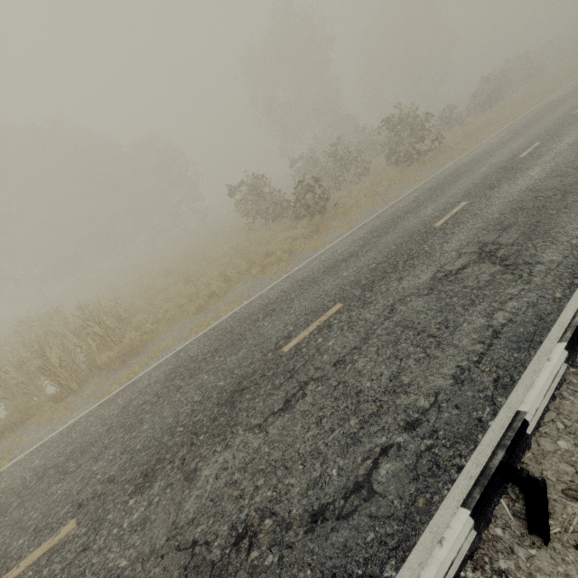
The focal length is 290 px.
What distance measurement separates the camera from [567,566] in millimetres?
2316

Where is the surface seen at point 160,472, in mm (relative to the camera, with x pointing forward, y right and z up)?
(4438, -1976, -2822)

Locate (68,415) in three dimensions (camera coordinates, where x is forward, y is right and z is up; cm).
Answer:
(782, -597, -343)

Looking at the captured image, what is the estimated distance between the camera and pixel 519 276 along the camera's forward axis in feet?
17.0

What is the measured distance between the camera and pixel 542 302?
4523 mm

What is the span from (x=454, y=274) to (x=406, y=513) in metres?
4.59

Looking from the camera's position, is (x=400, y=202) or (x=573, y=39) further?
(x=573, y=39)

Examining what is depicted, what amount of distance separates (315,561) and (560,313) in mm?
4578

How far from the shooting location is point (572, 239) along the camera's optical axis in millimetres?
5539

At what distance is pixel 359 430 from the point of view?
3.80 m

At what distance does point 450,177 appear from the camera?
1225 centimetres

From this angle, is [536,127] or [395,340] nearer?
[395,340]

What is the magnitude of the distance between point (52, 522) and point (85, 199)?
34.7 meters

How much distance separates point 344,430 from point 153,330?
9.15 meters

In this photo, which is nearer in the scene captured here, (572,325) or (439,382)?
(572,325)

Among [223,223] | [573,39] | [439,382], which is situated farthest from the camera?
[573,39]

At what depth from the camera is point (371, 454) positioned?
3.48 metres

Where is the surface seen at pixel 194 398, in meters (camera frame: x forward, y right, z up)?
(5.74, -1.88, -2.18)

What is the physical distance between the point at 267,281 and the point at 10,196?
32738mm

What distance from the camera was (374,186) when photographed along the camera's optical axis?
1590 cm

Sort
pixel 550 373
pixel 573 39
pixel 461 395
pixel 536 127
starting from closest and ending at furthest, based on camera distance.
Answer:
pixel 550 373
pixel 461 395
pixel 536 127
pixel 573 39

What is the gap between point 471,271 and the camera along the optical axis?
584cm
